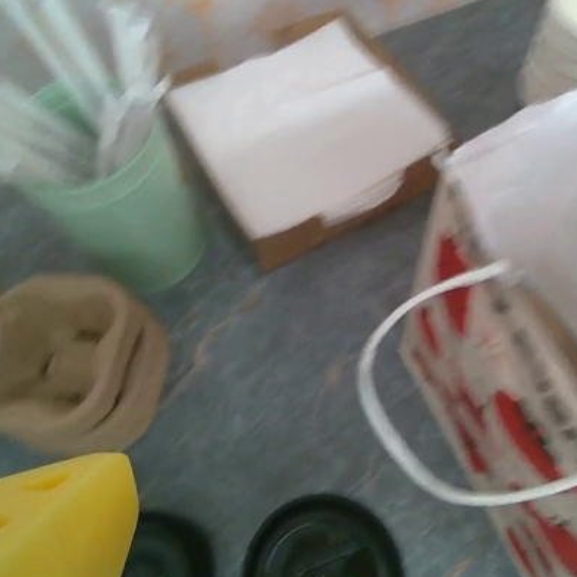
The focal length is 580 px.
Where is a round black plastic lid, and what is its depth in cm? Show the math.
Position in the image: (322, 561)
Edge pixels: (247, 557), (400, 557)
Span in pixels = 400 - 247 = 153 px
Physical span ~ 8.2 cm
Depth = focal length * physical span / span in pixels = 580 * 8.2 / 153 = 31.1 cm
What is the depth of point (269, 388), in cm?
47.0
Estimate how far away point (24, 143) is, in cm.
36.7
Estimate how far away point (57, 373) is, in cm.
40.1
